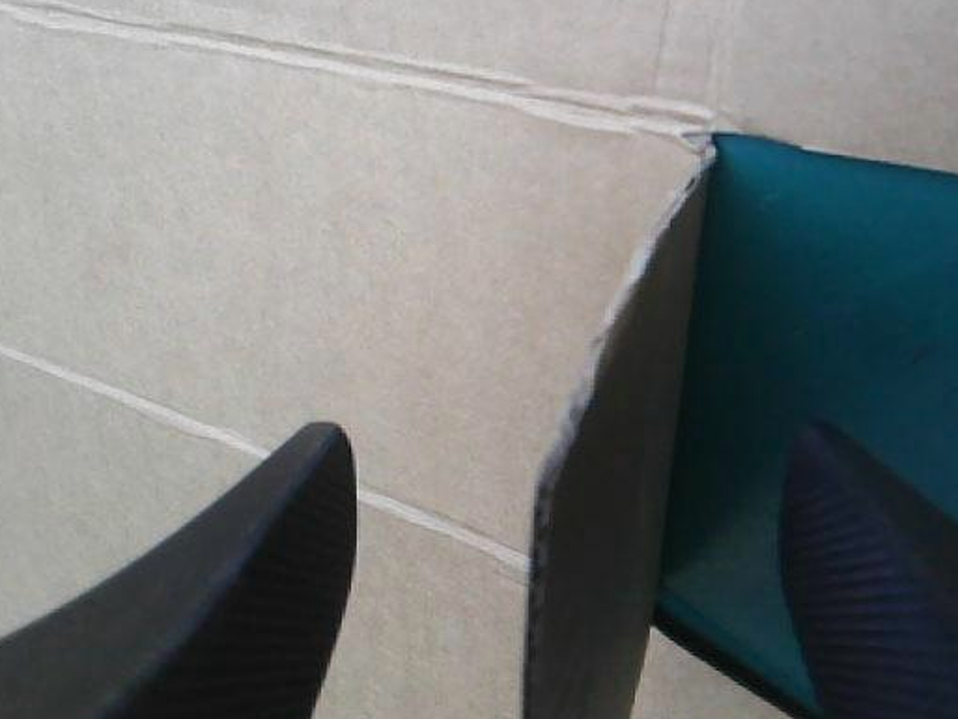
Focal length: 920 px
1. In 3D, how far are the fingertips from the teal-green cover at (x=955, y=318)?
The teal-green cover at (x=955, y=318) is 0.07 m away.
